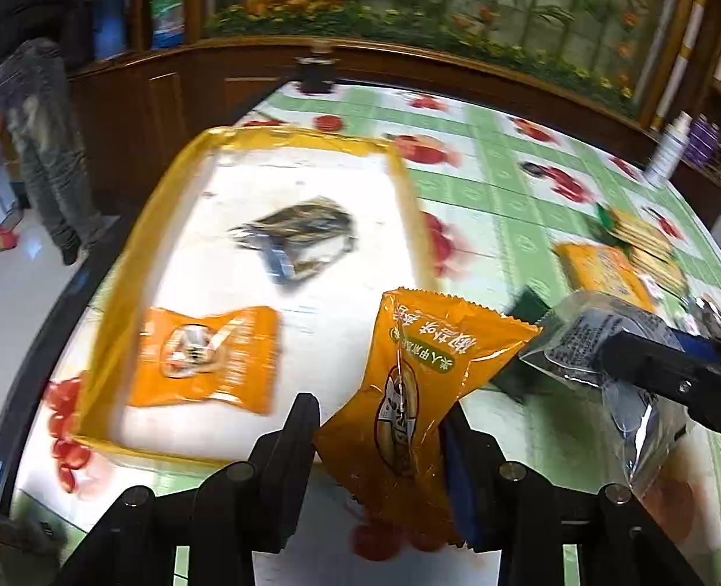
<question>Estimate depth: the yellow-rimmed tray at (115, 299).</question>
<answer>In camera coordinates, the yellow-rimmed tray at (115, 299) has a depth of 0.173 m.</answer>
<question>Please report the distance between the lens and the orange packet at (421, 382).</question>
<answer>The orange packet at (421, 382) sits 0.103 m from the camera.</answer>
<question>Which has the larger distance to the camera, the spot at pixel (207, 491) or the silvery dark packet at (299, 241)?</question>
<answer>Between the silvery dark packet at (299, 241) and the spot at pixel (207, 491), the one that lies farther from the camera is the silvery dark packet at (299, 241).</answer>
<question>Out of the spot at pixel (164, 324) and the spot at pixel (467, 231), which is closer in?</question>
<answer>In this photo, of the spot at pixel (164, 324) and the spot at pixel (467, 231), the one closer to the camera is the spot at pixel (164, 324).</answer>
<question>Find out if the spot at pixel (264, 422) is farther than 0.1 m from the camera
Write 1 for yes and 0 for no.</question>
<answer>1</answer>
